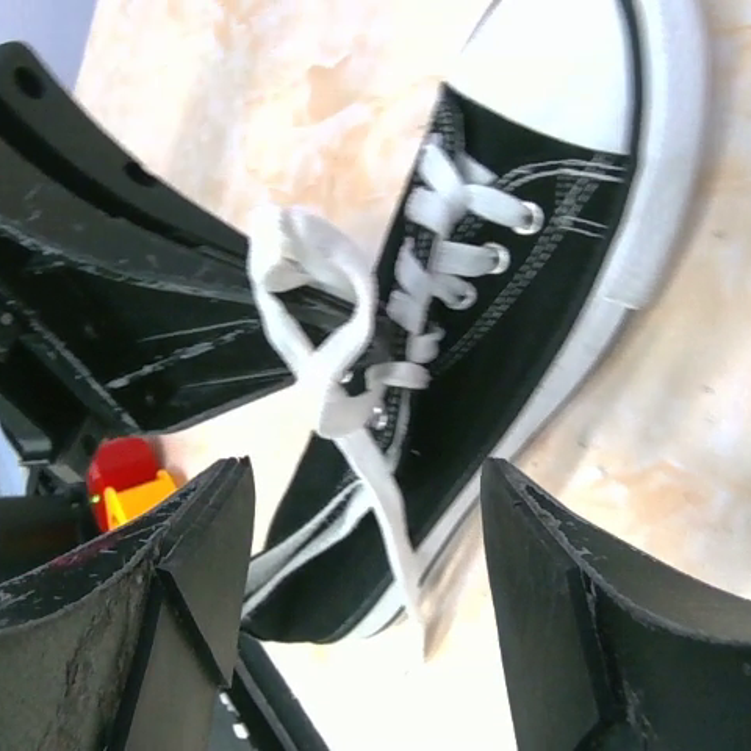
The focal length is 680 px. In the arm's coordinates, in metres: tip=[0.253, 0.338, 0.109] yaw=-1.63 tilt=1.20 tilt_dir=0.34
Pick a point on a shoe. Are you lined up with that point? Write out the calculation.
Shoe: pixel (534, 233)
Where the gripper would land if it went straight down: (574, 479)
Gap right in the picture: about 0.010 m (measured in the arm's xy plane; from this camera angle, the point appears left of the landing spot)
Gap up in the picture: about 0.070 m
Picture right, in the arm's axes = (cos(yaw), sin(yaw)) = (cos(-1.63), sin(-1.63)) = (-0.059, -0.998)
Picture up, in the arm's axes = (-sin(yaw), cos(yaw)) = (0.998, -0.059)
Move = gap right * picture right + gap up * picture up = 0.010 * (-0.059, -0.998) + 0.070 * (0.998, -0.059) = (0.069, -0.014) m
New position = tip + move = (0.253, 0.338) + (0.069, -0.014) = (0.322, 0.324) m
Length of the move = sqrt(0.069^2 + (-0.014)^2) = 0.070 m
Lined up (within 0.02 m)? 0.070 >= 0.02, so no
